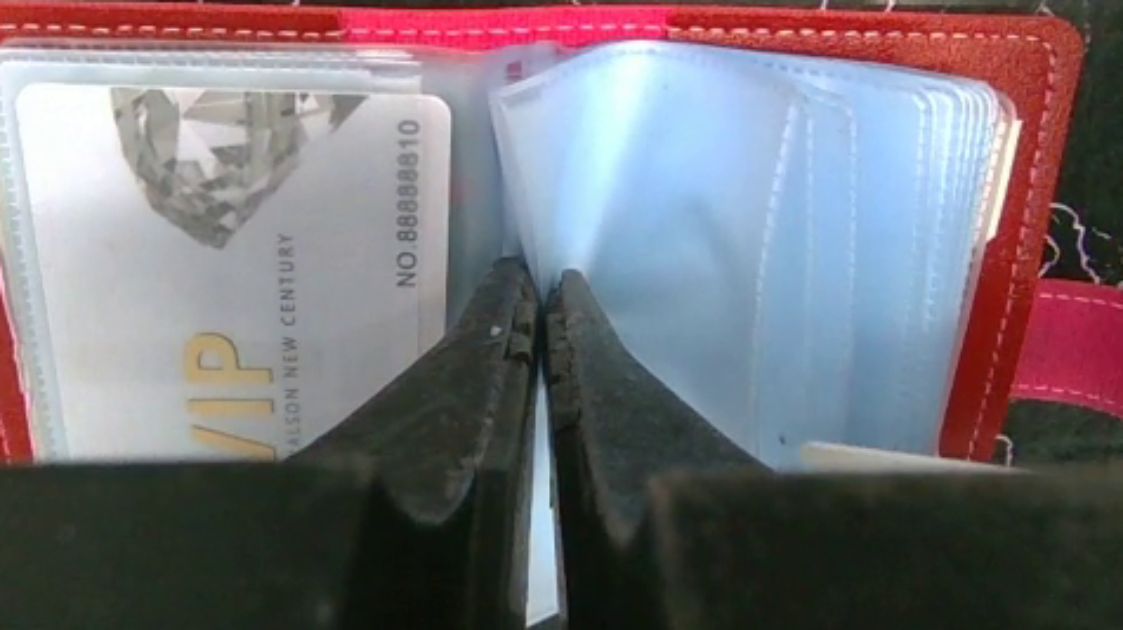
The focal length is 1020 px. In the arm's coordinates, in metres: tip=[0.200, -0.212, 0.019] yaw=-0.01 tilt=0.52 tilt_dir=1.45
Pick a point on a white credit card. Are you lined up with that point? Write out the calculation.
White credit card: pixel (222, 211)
Spot straight below the gripper: (536, 275)
Error right in the image ≈ -0.041 m
Error up in the image ≈ 0.018 m
Image right, in the arm's axes = (cos(yaw), sin(yaw)) = (cos(-0.01), sin(-0.01)) = (1.000, -0.010)
Image up, in the arm's axes = (-sin(yaw), cos(yaw)) = (0.010, 1.000)
Move = error right × image right + error up × image up = -0.041 × (1.000, -0.010) + 0.018 × (0.010, 1.000) = (-0.041, 0.018) m
New position = tip + move = (0.200, -0.212) + (-0.041, 0.018) = (0.159, -0.194) m
Length of the move = √((-0.041)² + 0.018²) = 0.045 m
Lined up (within 0.02 m)? 0.045 ≥ 0.02, so no
